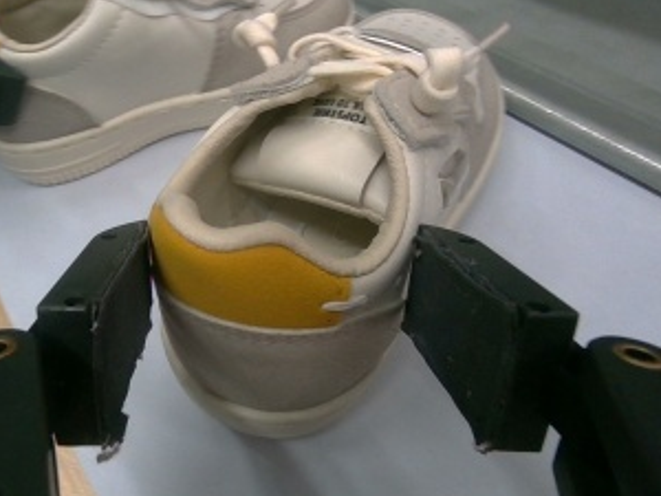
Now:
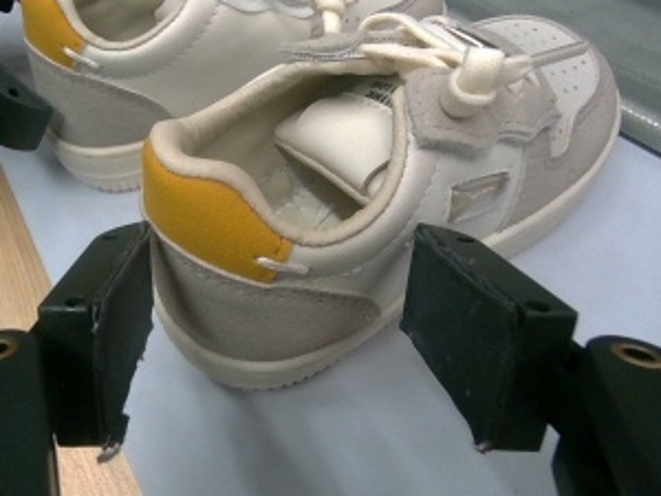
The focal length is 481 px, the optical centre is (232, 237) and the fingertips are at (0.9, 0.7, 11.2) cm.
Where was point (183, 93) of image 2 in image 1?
[99, 92]
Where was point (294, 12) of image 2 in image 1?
[198, 15]
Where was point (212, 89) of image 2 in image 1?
[126, 87]
